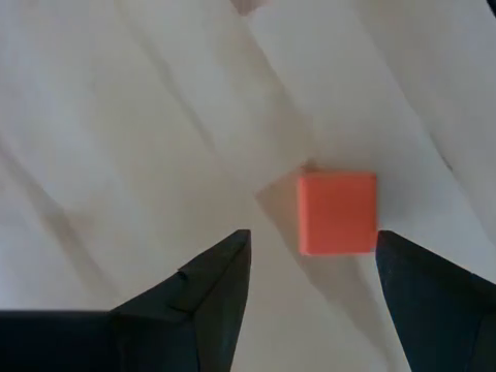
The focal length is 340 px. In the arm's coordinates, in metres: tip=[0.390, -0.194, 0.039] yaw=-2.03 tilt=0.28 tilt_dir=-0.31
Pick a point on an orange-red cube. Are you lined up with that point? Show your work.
Orange-red cube: at (336, 192)
Where the gripper would land: (317, 232)
Offset right in the picture ≈ 0.008 m
Offset up in the picture ≈ 0.016 m
Picture right, in the arm's axes = (cos(yaw), sin(yaw)) = (cos(-2.03), sin(-2.03)) = (-0.443, -0.896)
Picture up, in the arm's axes = (-sin(yaw), cos(yaw)) = (0.896, -0.443)
Move = offset right * picture right + offset up * picture up = 0.008 * (-0.443, -0.896) + 0.016 * (0.896, -0.443) = (0.011, -0.014) m
Goal = tip + move = (0.390, -0.194) + (0.011, -0.014) = (0.401, -0.208) m
Distance to move = sqrt(0.011^2 + (-0.014)^2) = 0.018 m
Lined up (within 0.02 m)? 0.018 < 0.02, so yes
